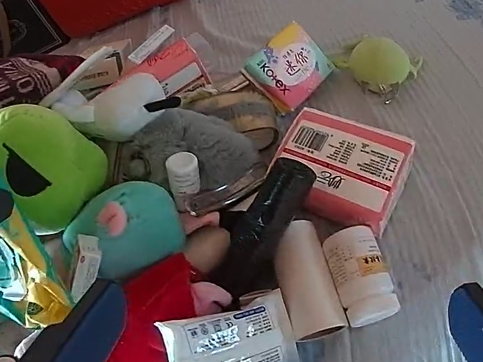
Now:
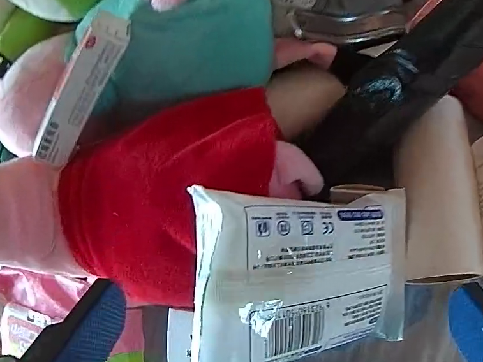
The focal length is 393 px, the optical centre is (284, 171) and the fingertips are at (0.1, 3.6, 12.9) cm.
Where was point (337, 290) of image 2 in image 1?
[246, 355]
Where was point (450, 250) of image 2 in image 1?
[318, 316]
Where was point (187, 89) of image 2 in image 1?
[140, 264]
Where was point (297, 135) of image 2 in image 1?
[212, 269]
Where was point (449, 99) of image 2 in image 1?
[296, 223]
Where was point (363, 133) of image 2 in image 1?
[248, 260]
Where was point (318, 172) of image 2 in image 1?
[226, 292]
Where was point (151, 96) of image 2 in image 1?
[121, 273]
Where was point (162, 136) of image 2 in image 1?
[133, 297]
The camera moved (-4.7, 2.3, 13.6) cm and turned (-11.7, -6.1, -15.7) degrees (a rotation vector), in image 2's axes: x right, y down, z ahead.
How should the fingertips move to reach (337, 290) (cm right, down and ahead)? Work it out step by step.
Same point in image 1: (246, 355)
Lens distortion: too large to triangulate
Depth by eye ≈ 14.4 cm
Right of the camera ≈ 2.0 cm
Down from the camera ≈ 4.6 cm
From the fingertips = (right, down, depth) − fingertips = (2.0, 4.6, 14.4) − (0.1, 3.6, 12.9) = (1.9, 1.0, 1.5) cm
Would the fingertips close on that exact spot? maybe
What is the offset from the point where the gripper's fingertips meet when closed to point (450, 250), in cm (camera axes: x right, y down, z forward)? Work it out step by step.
Same point in image 1: (318, 316)
Lens distortion: too large to triangulate
Depth by eye ≈ 17.6 cm
Right of the camera ≈ 8.1 cm
Down from the camera ≈ 3.8 cm
From the fingertips = (right, down, depth) − fingertips = (8.1, 3.8, 17.6) − (0.1, 3.6, 12.9) = (8.0, 0.2, 4.7) cm
Would the fingertips close on that exact spot? no
